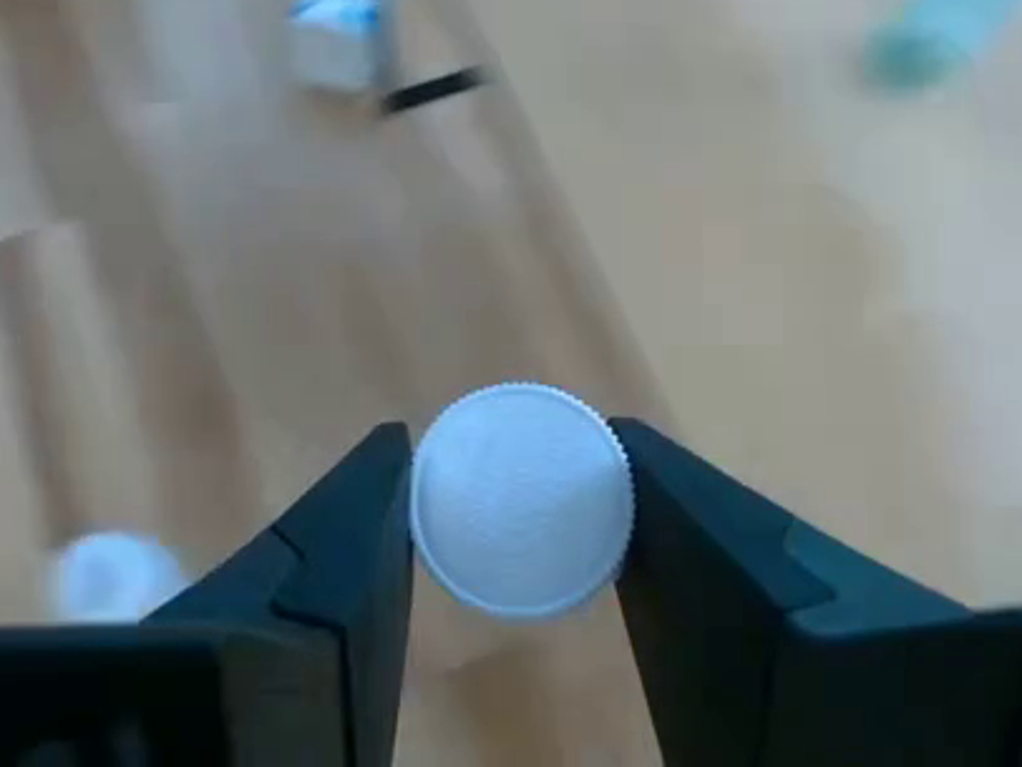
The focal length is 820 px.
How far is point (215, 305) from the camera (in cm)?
36.9
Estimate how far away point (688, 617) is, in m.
0.07
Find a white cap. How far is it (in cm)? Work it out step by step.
Location: (524, 479)
Edge pixels: (522, 383), (522, 619)
Size in the image = 619 - 383 = 236 px
True size ≈ 2.6 cm
Distance = focal length × true size / size in the image = 820 × 2.6 / 236 = 9.0 cm
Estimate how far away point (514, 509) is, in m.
0.09
